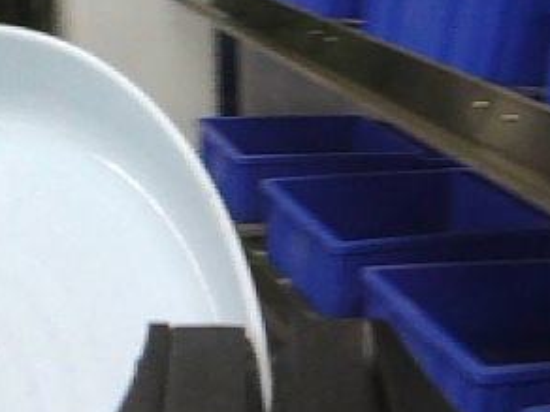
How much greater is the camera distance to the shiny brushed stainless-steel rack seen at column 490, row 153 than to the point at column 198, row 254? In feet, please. 2.9 ft
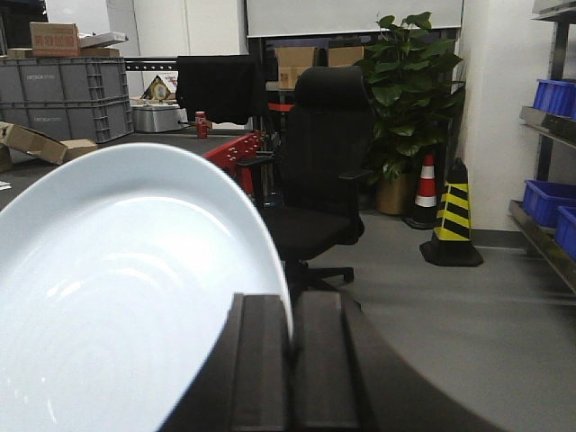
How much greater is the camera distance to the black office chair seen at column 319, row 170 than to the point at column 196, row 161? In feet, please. 6.3 ft
